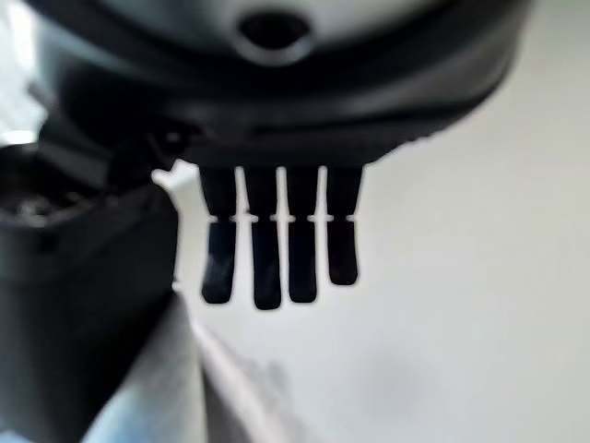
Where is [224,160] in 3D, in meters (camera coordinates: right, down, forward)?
(-0.019, -0.019, 0.074)

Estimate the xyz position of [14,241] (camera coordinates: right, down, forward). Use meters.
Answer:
(-0.046, 0.002, 0.045)

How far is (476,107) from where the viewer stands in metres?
0.064

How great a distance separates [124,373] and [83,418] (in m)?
0.011

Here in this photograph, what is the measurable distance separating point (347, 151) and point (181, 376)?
0.229 ft

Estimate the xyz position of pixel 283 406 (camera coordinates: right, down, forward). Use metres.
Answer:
(-0.003, 0.045, 0.071)

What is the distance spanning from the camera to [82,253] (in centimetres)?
5.0

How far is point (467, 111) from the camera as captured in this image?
0.064 metres

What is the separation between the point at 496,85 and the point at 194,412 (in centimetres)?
10.2

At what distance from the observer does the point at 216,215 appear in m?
0.123

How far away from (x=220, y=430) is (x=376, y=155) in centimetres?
8.2

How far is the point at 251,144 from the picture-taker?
0.219 feet

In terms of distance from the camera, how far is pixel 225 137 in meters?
0.062

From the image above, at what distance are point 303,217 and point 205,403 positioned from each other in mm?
75

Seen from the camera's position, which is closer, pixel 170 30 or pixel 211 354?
pixel 170 30

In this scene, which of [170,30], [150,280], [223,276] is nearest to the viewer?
[170,30]

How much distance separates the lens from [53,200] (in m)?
0.052

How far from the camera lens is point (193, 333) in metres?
0.075

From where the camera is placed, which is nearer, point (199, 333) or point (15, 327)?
point (15, 327)

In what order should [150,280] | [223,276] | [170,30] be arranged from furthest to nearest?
[223,276] → [150,280] → [170,30]

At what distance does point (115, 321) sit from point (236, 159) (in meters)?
0.047

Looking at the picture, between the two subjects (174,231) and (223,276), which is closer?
(174,231)

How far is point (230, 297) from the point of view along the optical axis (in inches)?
4.73
